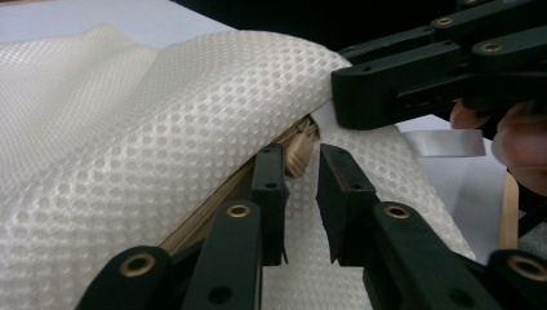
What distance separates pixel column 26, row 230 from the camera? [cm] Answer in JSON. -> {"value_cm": 7.8}
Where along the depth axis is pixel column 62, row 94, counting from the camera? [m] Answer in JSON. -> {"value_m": 0.210}
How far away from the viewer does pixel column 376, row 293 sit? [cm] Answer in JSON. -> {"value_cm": 6.4}
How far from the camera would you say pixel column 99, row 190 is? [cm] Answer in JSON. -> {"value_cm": 8.5}
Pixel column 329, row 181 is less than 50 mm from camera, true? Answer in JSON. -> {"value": false}
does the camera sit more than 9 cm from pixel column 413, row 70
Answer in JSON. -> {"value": true}
